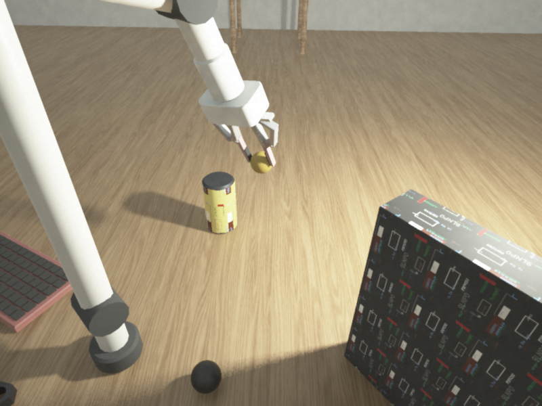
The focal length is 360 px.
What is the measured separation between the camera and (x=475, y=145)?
1.137 meters

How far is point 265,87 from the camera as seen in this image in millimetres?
1553

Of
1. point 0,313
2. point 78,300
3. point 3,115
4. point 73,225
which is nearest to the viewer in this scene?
point 3,115

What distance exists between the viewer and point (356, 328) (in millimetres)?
505

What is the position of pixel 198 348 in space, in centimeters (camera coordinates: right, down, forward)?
(-11.3, 22.7, 56.7)

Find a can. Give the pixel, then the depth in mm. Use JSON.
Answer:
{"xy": [219, 201], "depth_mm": 730}

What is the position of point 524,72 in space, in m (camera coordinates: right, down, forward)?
(1.240, -0.639, 1.777)

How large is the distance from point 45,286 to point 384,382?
0.581 metres

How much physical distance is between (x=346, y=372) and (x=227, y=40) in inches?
85.31

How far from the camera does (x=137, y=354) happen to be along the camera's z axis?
542 mm

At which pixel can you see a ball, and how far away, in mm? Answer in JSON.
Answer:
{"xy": [259, 162], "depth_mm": 589}

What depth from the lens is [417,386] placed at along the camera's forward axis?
44.4cm

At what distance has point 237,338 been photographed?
58.1cm

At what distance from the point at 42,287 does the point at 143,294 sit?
0.571 feet

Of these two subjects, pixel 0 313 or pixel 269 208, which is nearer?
pixel 0 313

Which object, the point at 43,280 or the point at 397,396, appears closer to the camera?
the point at 397,396

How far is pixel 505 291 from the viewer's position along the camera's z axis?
30.7 cm

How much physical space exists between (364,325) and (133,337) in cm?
33.6

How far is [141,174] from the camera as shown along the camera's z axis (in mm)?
977
